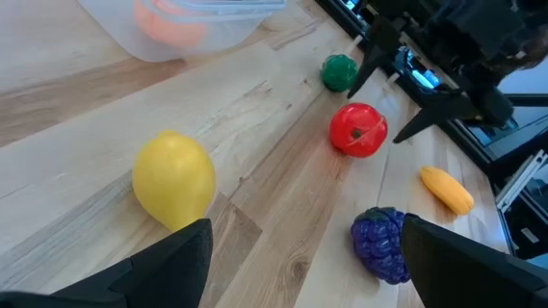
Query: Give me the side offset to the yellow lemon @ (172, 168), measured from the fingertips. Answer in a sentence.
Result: The horizontal offset in the image from the tool tip to the yellow lemon @ (172, 168) is 6.1 centimetres to the left.
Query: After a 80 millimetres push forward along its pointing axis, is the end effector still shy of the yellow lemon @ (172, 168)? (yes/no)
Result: No.
